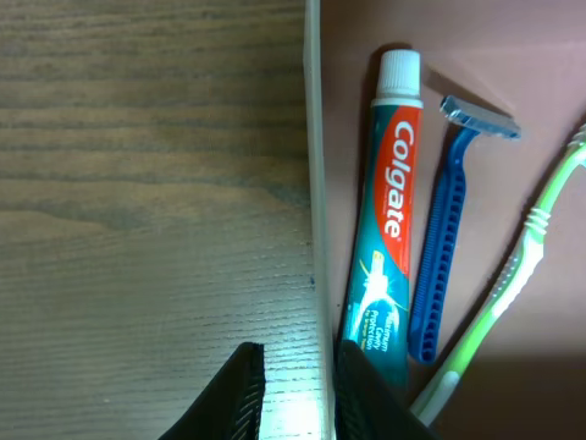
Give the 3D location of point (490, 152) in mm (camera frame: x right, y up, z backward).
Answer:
(89, 31, -180)

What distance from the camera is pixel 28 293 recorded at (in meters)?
0.190

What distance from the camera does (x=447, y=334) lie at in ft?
0.609

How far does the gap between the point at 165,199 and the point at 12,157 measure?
75 millimetres

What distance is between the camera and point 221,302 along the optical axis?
0.619 ft

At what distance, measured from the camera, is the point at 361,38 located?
17.7 cm

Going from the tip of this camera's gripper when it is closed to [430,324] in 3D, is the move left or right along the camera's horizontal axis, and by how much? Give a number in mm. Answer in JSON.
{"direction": "right", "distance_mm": 64}

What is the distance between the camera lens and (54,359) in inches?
7.55

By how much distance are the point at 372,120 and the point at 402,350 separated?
4.02 inches

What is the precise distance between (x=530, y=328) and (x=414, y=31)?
0.482 feet

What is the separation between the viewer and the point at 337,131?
0.586ft

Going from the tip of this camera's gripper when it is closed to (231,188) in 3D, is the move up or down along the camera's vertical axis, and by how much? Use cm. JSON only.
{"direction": "up", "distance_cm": 4.8}

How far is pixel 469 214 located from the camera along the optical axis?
0.182 m

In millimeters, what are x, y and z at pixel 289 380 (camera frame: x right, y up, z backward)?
(-1, -78, -191)

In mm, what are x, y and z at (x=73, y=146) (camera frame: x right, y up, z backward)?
(-103, 35, -184)

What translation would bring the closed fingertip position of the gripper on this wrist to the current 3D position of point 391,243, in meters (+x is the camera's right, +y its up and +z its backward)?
(0.043, 0.024, -0.073)

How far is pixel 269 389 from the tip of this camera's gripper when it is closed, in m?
0.108

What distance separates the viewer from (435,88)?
0.178 metres

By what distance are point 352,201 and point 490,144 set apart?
68 mm

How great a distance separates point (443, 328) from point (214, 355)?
0.110m

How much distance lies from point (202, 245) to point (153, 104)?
0.226 feet

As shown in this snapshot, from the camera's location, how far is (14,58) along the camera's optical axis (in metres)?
0.182
